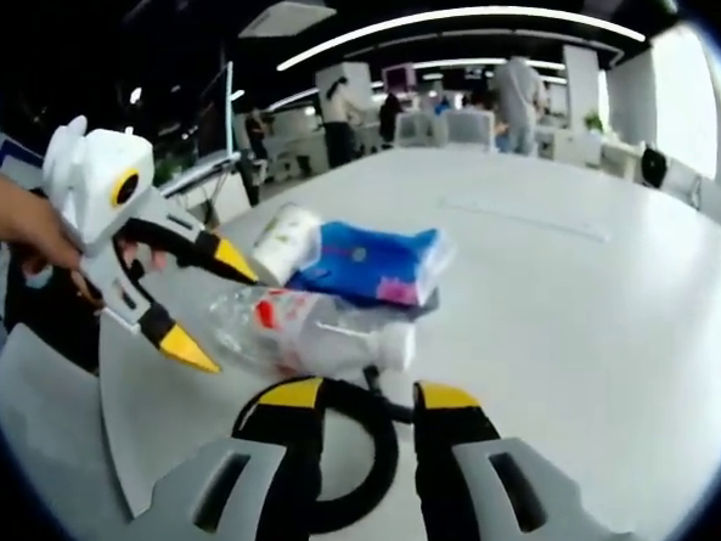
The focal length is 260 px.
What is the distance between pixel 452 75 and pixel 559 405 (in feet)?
11.714

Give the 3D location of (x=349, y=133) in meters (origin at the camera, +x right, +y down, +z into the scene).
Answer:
(-0.152, -1.842, 3.110)

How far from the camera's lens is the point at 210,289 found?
0.314m

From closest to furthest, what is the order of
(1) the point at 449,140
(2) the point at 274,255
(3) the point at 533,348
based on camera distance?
(3) the point at 533,348 → (2) the point at 274,255 → (1) the point at 449,140

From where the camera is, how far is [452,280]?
252 millimetres

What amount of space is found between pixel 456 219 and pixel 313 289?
240mm

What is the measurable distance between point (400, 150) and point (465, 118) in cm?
129.9

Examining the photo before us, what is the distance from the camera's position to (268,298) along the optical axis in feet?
0.605

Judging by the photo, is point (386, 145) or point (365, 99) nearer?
point (386, 145)

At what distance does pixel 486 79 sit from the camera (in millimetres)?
2161

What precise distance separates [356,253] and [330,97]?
11.415 feet

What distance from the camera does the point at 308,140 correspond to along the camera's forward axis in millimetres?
4108

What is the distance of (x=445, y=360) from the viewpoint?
17.7 cm

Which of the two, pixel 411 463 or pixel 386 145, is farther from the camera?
pixel 386 145

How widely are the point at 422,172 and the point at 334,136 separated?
2.990m

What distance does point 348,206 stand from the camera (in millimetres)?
481

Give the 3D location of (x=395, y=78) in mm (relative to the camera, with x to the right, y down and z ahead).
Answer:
(454, -2533, 2685)

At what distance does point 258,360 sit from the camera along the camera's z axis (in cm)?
20.3

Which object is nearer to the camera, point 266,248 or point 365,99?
point 266,248

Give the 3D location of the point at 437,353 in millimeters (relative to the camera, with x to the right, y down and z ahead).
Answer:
(58, 63, 184)

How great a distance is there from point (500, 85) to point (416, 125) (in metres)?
1.030

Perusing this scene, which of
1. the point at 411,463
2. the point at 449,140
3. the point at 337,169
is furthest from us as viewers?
the point at 449,140

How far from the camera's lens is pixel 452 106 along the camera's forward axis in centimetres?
268.1
